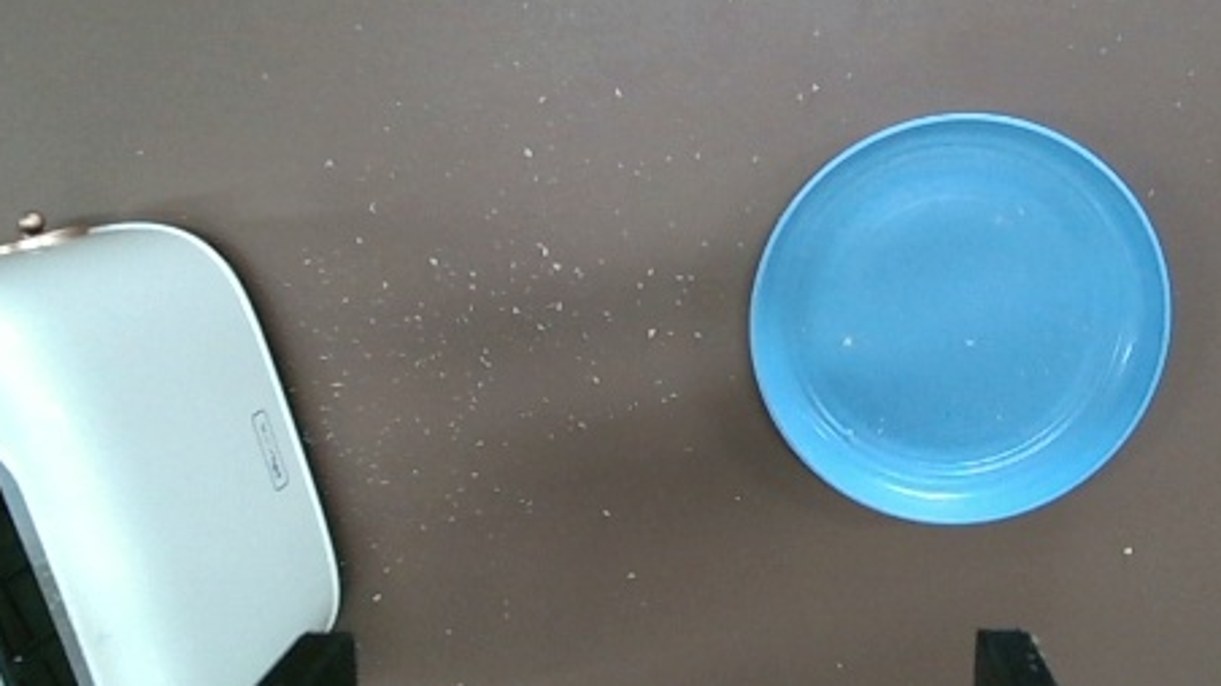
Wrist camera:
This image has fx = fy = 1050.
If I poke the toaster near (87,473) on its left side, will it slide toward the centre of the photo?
yes
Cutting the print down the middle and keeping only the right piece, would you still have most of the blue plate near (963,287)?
yes
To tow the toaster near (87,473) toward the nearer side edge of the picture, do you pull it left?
yes
